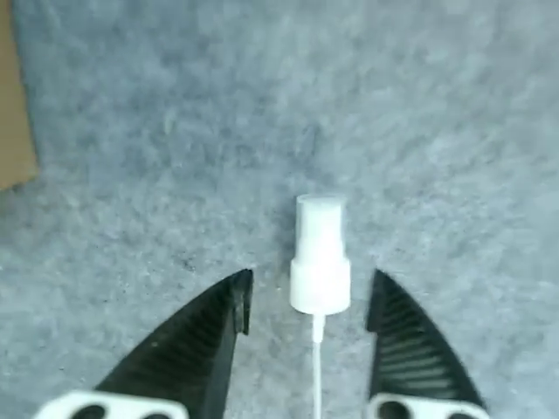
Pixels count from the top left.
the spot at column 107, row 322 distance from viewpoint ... 16.4 centimeters
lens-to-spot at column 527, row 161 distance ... 14.9 centimeters
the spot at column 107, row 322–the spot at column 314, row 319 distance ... 8.6 centimeters
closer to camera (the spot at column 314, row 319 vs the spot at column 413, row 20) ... the spot at column 413, row 20
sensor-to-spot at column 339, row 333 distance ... 17.2 centimeters
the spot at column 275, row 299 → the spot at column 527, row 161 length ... 11.2 centimeters
